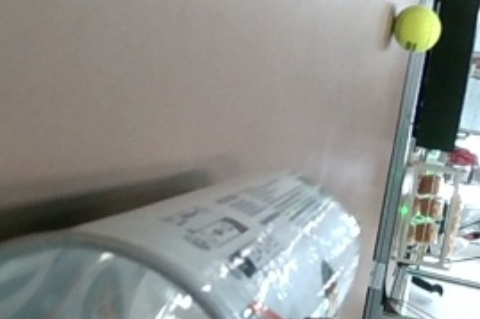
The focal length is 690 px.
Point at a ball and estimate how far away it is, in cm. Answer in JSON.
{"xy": [416, 25], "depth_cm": 99.7}
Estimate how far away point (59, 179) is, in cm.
18.8
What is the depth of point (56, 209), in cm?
18.9
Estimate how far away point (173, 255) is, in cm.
13.7
